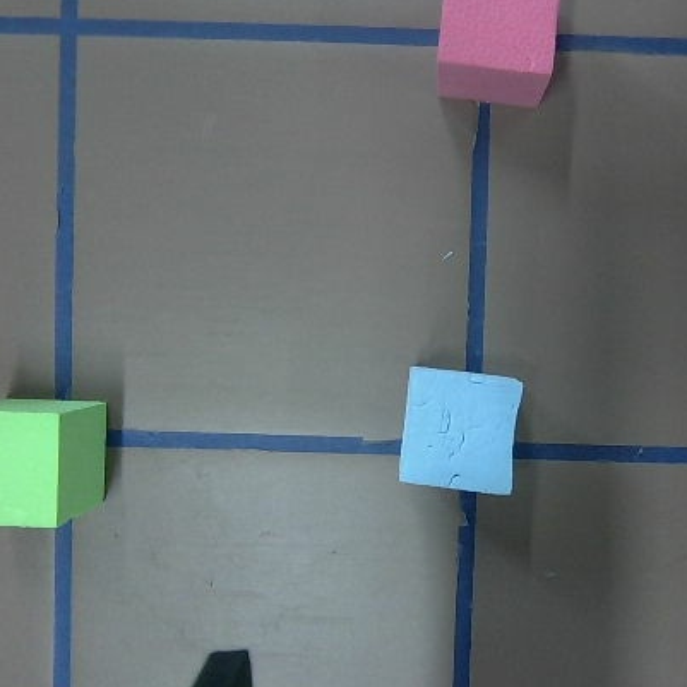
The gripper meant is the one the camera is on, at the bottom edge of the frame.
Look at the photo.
For alignment with the block at (21,456), the direction of travel is left.
The fingertips would draw even with the block at (21,456) after a forward move of 25 cm.
